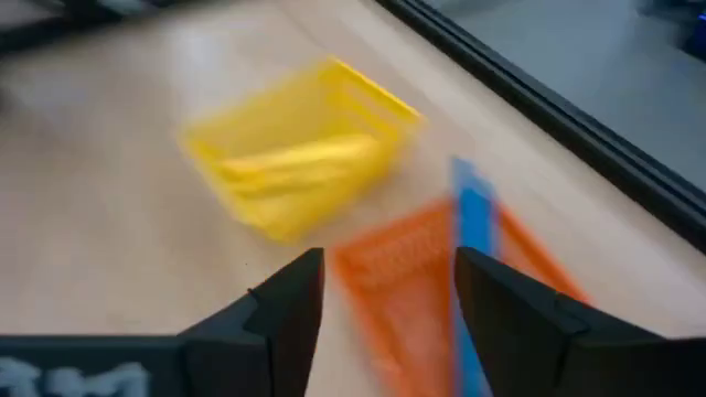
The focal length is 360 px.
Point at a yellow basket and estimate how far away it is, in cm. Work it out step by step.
Location: (327, 104)
Edges: (272, 88), (349, 200)
Size in pixels = √((349 - 272)² + (200 - 88)²) = 136 px
Real size ≈ 11.6 cm
Depth = focal length · real size / size in pixels = 360 · 11.6 / 136 = 30.7 cm
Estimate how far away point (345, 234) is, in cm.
27.9
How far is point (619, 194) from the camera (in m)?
0.29
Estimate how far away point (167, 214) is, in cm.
29.7
